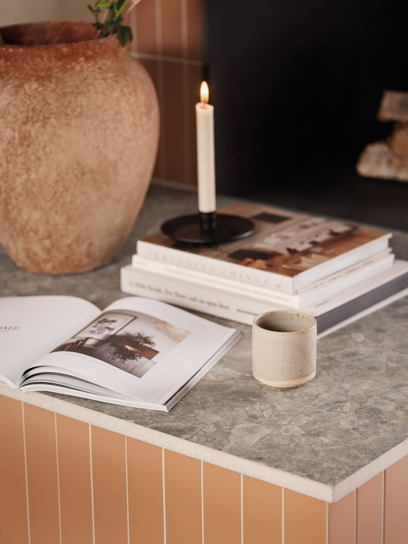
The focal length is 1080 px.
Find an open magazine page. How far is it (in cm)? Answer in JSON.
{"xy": [140, 349], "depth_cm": 131.8}
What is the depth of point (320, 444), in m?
1.174
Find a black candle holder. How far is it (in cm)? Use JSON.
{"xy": [207, 228], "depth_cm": 154.3}
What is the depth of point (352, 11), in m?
1.988
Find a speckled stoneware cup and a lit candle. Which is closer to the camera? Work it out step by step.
Speckled stoneware cup: at (284, 348), depth ≈ 124.1 cm
Lit candle: at (205, 153), depth ≈ 148.7 cm
Depths: 124.1 < 148.7
Answer: speckled stoneware cup
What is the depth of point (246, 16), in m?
1.976
